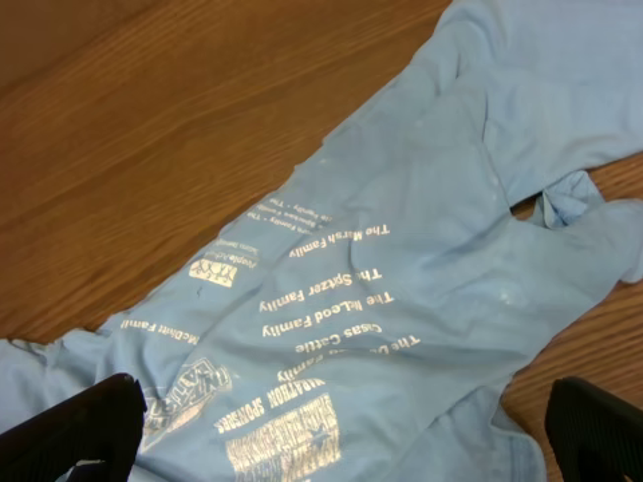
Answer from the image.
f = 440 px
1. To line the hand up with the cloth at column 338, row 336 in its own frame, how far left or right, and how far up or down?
left 0.2 in; down 5.3 in
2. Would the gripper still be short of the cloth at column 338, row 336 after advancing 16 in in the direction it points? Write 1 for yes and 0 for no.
0
